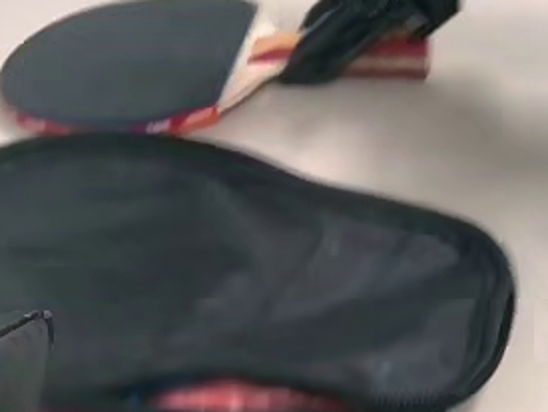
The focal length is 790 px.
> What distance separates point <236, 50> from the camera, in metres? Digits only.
0.467
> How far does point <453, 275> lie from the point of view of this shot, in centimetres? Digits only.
28.9
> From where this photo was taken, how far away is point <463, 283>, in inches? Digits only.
11.2
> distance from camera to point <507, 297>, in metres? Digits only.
0.278
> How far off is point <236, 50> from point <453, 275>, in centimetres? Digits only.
23.0
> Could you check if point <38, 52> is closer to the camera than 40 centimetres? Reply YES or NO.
NO.
